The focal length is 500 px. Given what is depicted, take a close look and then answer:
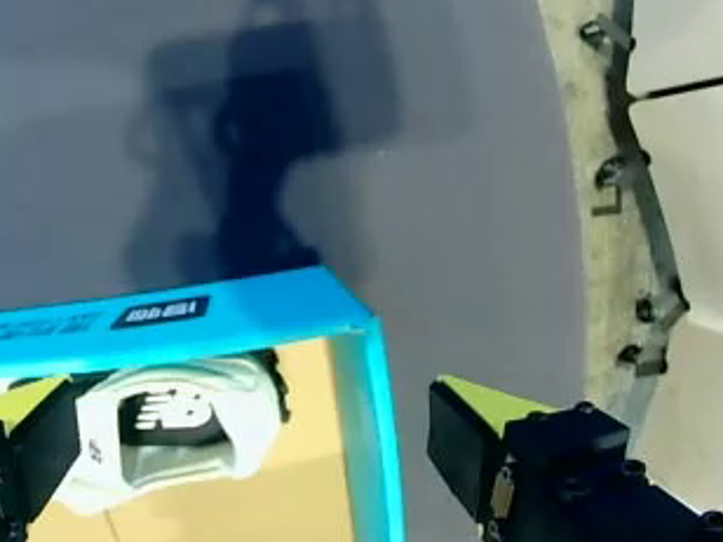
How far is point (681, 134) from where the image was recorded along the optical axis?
1.051 m

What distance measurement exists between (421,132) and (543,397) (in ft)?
0.879

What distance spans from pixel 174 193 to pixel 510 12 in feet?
1.034

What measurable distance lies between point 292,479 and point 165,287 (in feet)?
0.628

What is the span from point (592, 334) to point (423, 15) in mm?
1317

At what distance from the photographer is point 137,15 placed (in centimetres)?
30.2

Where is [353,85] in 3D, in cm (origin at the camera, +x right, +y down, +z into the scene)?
(-0.3, -13.6, 35.0)

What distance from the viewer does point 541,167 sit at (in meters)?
0.399

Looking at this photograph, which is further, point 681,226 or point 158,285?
point 681,226

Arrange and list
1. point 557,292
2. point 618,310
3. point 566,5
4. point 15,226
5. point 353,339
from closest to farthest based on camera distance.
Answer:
1. point 353,339
2. point 15,226
3. point 557,292
4. point 566,5
5. point 618,310

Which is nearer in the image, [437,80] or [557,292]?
[437,80]

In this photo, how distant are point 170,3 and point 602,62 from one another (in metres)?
1.379

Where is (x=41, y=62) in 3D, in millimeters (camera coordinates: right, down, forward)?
(-236, -153, 289)

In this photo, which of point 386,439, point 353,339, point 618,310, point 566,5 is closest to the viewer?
point 386,439

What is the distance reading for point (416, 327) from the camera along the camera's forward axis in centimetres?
39.3

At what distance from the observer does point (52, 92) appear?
0.972 ft

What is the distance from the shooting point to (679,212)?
1219 millimetres

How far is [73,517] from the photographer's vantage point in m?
0.351

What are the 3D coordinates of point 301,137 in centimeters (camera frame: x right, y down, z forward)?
(-4.2, -9.6, 34.7)

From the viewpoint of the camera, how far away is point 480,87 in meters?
0.375

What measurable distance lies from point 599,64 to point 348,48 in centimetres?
126.9

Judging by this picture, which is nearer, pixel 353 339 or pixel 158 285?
pixel 353 339

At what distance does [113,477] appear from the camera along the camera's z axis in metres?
0.246
